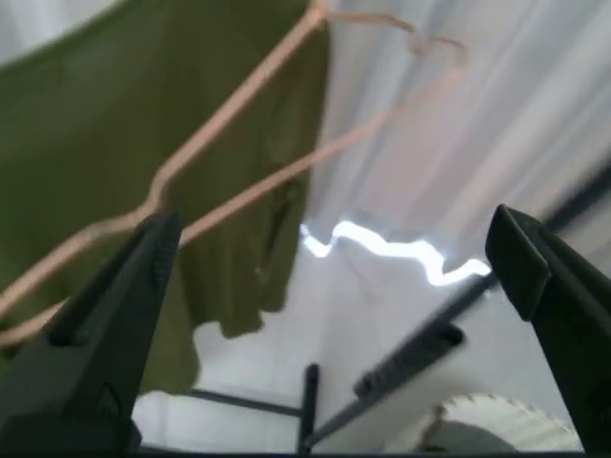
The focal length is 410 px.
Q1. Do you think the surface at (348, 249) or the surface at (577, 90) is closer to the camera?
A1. The surface at (577, 90).

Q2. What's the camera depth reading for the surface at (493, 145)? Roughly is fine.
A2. 995 millimetres.

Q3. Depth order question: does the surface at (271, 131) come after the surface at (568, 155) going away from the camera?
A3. No.

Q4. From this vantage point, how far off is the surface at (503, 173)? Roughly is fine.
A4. 1061 millimetres.

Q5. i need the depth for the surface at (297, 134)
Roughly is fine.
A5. 418 millimetres.

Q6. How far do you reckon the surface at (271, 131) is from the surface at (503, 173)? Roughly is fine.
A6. 859 millimetres.

